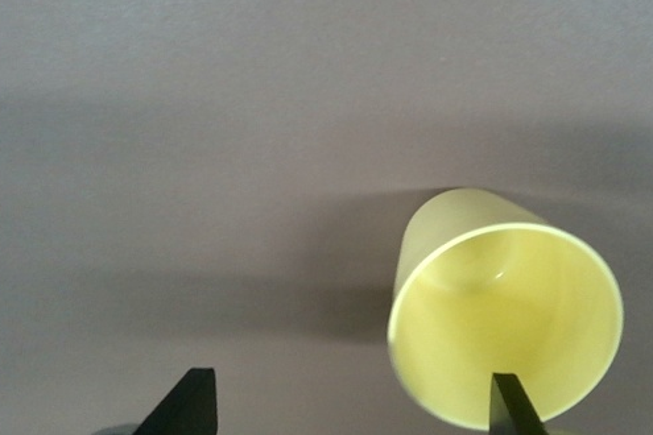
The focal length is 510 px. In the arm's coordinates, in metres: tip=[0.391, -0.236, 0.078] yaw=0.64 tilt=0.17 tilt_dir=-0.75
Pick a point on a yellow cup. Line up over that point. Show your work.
Yellow cup: at (500, 291)
Spot straight below the gripper: (358, 296)
Gap right in the image ~ 0.066 m
Gap up in the image ~ 0.005 m
Image right, in the arm's axes = (cos(yaw), sin(yaw)) = (cos(0.64), sin(0.64)) = (0.802, 0.597)
Image up, in the arm's axes = (-sin(yaw), cos(yaw)) = (-0.597, 0.802)
Move = gap right * image right + gap up * image up = 0.066 * (0.802, 0.597) + 0.005 * (-0.597, 0.802) = (0.050, 0.043) m
Goal = tip + move = (0.391, -0.236) + (0.050, 0.043) = (0.441, -0.193) m
Distance to move = sqrt(0.050**2 + 0.043**2) = 0.066 m
Already lined up (within 0.02 m)? 0.066 >= 0.02, so no
